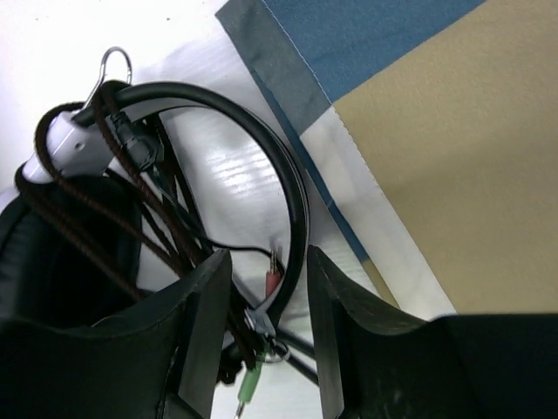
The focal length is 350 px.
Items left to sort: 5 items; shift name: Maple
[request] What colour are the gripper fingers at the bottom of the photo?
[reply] The gripper fingers are black.
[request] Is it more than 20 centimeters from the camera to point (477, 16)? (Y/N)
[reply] N
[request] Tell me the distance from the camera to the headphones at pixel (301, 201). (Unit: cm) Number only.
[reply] 16.4
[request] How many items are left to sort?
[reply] 5 items
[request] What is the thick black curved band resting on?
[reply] A white surface
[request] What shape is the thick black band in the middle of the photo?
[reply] A curved arc
